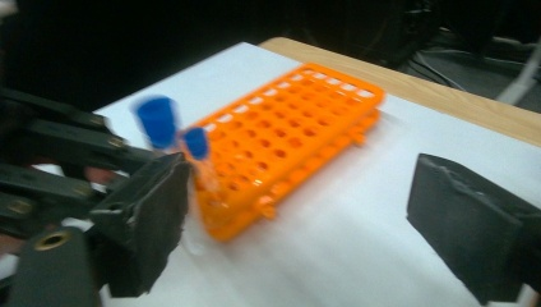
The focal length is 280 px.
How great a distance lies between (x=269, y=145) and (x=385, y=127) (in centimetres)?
15.8

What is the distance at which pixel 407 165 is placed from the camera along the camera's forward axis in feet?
0.956

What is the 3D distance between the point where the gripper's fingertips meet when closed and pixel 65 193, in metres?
0.101

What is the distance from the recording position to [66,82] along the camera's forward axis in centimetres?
83.5

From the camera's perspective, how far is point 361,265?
22.3 centimetres

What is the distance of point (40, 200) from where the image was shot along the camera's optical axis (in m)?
0.121

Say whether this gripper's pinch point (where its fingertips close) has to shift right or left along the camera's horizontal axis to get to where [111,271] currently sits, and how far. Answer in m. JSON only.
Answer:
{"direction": "left", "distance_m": 0.046}

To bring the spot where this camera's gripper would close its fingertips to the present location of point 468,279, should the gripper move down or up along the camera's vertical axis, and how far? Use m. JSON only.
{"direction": "down", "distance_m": 0.026}

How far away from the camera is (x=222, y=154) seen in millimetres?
266

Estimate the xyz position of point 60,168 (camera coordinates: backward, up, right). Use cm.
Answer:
(-16.3, -0.9, -12.4)

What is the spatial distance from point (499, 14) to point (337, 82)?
4.563ft

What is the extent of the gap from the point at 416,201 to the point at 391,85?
39.8cm

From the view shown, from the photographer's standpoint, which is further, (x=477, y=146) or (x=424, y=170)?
(x=477, y=146)

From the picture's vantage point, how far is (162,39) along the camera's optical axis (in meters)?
1.035

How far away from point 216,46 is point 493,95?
54.00 inches

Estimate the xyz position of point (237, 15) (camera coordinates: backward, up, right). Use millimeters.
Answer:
(-1297, 642, -150)

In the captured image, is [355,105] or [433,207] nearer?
[433,207]

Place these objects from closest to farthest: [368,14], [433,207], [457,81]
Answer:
[433,207]
[368,14]
[457,81]

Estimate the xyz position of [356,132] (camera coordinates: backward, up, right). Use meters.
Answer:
(-0.309, 0.023, 0.096)

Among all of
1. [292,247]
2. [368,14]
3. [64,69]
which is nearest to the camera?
[292,247]

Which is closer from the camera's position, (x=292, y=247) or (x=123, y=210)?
(x=123, y=210)

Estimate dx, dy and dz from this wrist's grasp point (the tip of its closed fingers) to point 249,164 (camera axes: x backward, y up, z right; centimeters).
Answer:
(-13.9, -0.4, -2.7)

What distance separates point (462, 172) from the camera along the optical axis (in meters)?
0.078

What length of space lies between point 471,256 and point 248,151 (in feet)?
0.686

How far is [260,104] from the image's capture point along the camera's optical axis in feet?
1.052

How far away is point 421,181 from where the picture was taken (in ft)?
0.284

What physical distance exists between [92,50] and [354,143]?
894mm
